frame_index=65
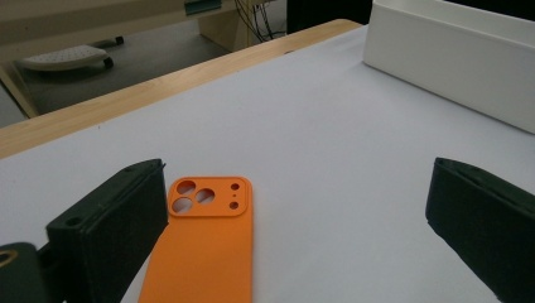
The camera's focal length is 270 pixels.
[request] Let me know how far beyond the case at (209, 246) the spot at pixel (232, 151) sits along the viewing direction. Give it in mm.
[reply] roughly 93 mm
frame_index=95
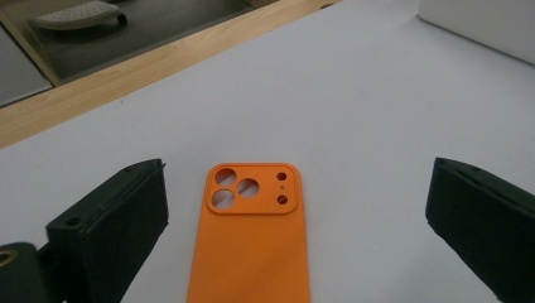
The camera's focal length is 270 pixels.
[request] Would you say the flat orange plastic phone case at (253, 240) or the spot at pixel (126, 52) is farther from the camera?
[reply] the spot at pixel (126, 52)
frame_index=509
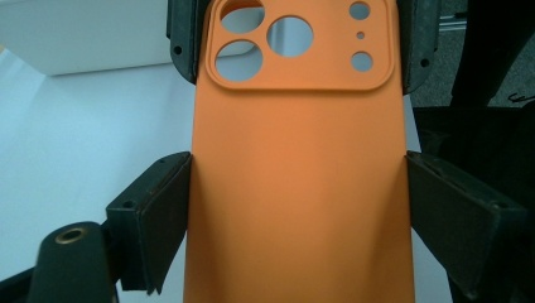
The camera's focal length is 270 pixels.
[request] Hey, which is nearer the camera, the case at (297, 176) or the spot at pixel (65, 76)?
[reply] the case at (297, 176)
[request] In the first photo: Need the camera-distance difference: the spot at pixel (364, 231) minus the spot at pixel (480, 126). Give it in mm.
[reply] roughly -110 mm
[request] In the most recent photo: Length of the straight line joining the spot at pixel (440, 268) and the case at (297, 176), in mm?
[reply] roughly 133 mm
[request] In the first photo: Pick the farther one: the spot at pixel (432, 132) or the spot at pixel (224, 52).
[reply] the spot at pixel (224, 52)
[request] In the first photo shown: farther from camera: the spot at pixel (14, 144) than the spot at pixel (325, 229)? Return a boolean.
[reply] true
